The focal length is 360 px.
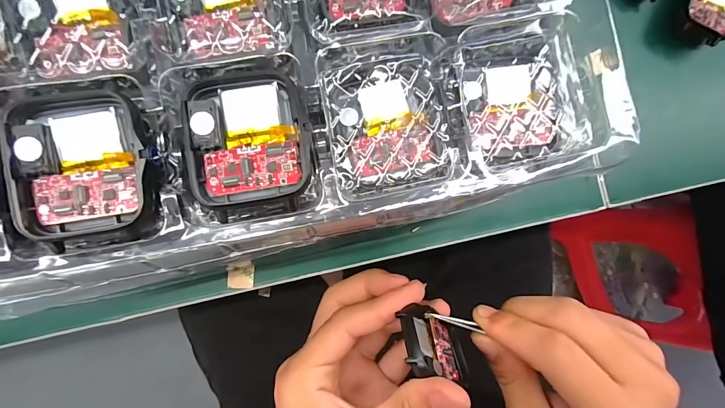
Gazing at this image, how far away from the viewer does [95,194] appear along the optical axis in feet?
0.363

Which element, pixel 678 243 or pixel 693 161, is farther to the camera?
pixel 678 243

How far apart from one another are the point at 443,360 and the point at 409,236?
0.248 feet

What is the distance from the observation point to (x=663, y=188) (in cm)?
25.8

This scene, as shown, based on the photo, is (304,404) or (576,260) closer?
(304,404)

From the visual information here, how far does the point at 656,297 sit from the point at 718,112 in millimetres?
1053

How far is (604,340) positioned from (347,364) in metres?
0.134

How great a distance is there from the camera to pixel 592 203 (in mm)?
238

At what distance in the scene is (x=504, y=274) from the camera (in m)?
0.547

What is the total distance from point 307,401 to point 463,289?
42.2 centimetres

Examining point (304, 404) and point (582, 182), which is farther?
point (582, 182)

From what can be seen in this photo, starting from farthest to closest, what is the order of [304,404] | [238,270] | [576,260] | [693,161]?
[576,260] > [693,161] > [238,270] > [304,404]

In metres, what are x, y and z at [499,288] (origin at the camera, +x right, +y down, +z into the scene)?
(0.209, 0.129, 0.546)

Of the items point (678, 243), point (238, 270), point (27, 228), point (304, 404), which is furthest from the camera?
point (678, 243)

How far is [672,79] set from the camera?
0.824 ft

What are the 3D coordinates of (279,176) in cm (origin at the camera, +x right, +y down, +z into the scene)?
(-2.7, -0.9, 11.6)

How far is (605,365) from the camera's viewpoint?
167 mm

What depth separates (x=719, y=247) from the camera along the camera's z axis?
20.83 inches

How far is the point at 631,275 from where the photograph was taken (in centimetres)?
105.8

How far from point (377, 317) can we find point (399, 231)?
64mm

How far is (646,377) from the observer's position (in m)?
0.166

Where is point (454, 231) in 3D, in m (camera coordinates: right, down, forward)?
(0.059, 0.017, 0.228)

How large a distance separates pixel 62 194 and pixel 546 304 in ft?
0.680
